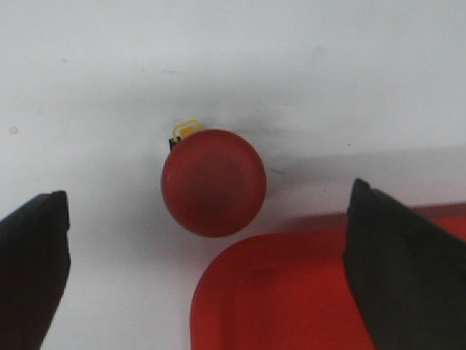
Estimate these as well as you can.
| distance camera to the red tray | 0.241 m |
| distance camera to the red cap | 0.171 m |
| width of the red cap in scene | 0.040 m |
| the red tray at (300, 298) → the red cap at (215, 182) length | 0.110 m |
